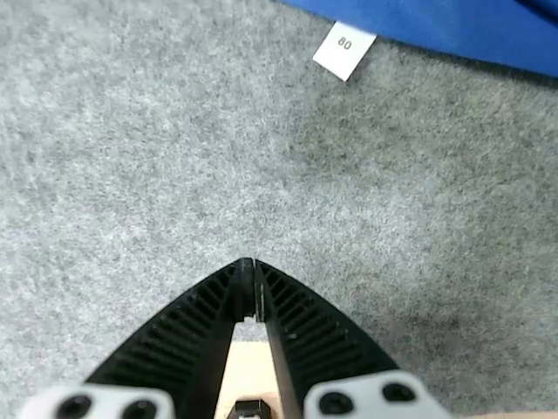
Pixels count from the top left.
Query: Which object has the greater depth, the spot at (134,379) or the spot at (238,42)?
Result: I'd go with the spot at (238,42).
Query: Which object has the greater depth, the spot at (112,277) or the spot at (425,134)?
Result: I'd go with the spot at (112,277).
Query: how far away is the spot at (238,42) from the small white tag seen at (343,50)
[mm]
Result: Close to 36mm.
